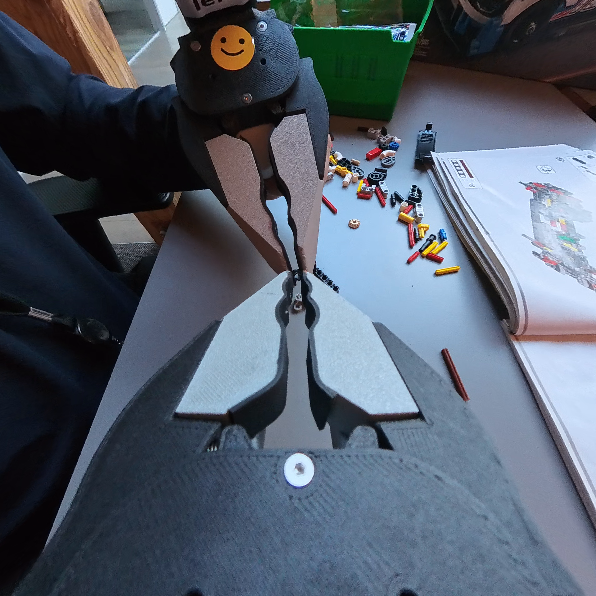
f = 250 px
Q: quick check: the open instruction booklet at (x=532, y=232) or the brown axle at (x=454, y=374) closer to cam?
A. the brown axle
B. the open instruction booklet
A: A.
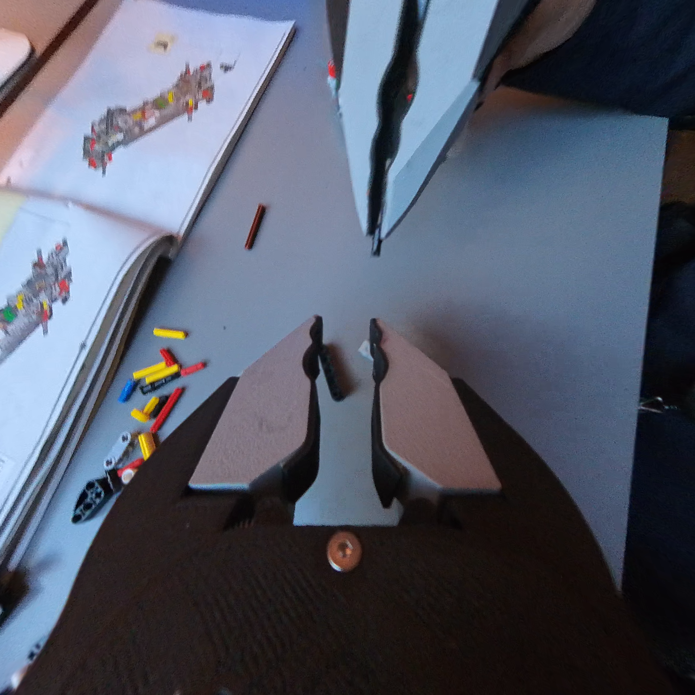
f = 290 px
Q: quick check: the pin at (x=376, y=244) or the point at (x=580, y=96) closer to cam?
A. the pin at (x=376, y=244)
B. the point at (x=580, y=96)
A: A.
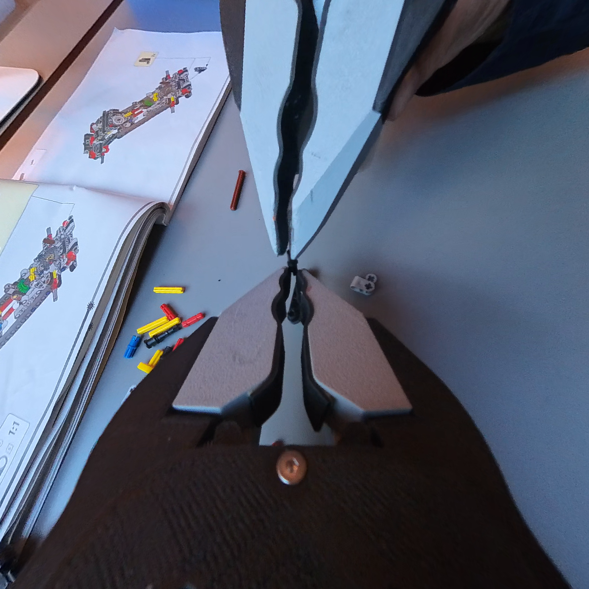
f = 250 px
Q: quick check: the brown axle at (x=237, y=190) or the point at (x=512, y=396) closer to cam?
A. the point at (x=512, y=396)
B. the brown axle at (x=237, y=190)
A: A.
